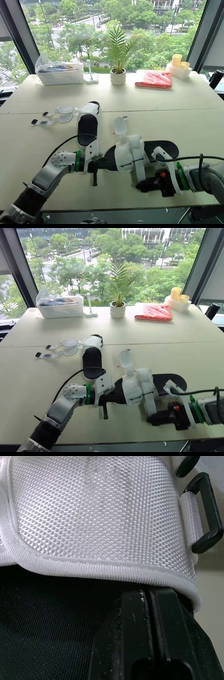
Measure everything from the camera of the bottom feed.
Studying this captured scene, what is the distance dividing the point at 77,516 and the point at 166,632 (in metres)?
0.06

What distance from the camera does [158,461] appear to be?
11.4cm

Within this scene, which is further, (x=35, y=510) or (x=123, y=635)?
(x=35, y=510)

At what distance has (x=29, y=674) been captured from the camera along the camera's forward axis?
0.291ft

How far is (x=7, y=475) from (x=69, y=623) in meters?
0.07

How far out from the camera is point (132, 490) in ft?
0.33

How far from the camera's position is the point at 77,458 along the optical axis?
0.355ft

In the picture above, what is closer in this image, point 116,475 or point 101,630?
point 101,630

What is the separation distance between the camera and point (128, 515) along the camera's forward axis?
0.10 meters

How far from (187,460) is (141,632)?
0.09 metres

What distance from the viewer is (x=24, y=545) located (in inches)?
3.69

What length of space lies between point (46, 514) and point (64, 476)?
20 mm

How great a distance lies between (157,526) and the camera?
9.7cm

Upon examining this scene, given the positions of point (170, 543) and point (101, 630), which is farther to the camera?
point (170, 543)

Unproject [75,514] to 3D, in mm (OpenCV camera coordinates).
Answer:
(-14, -21, 96)

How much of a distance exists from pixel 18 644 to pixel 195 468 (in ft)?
0.38

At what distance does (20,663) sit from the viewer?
0.09 meters

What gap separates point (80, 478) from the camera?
10.3 cm

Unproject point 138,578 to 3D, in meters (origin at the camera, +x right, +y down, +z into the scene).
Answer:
(0.009, 0.004, 0.083)

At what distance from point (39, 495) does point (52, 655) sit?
0.215ft

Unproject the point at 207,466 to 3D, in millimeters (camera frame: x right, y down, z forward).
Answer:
(48, -51, 121)
